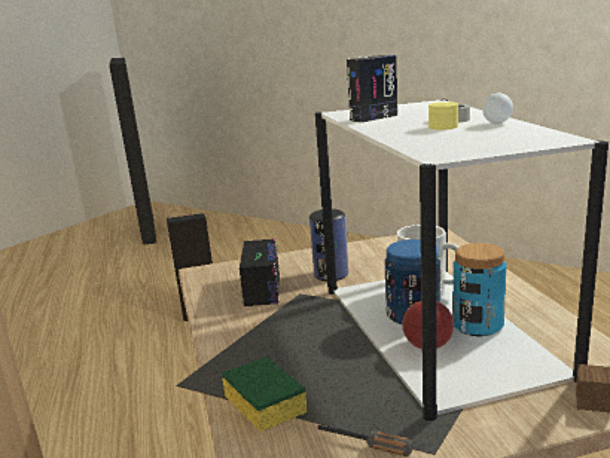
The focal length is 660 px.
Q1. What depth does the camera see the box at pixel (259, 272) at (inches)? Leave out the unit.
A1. 44.3

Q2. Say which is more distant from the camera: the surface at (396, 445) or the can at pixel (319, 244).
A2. can at pixel (319, 244)

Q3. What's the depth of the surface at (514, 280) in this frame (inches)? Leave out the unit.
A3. 45.5

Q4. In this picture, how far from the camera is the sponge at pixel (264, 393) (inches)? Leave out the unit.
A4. 31.8

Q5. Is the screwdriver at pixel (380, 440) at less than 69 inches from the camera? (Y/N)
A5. Y.

